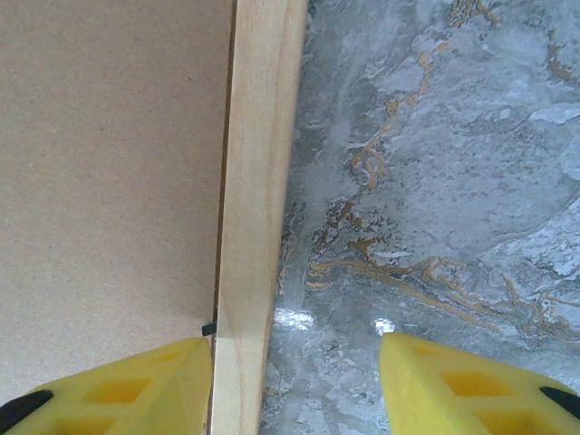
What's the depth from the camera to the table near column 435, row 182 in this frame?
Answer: Roughly 10.1 centimetres from the viewpoint.
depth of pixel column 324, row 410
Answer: That's 12.7 centimetres.
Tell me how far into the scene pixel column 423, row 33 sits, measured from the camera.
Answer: About 9.0 centimetres from the camera.
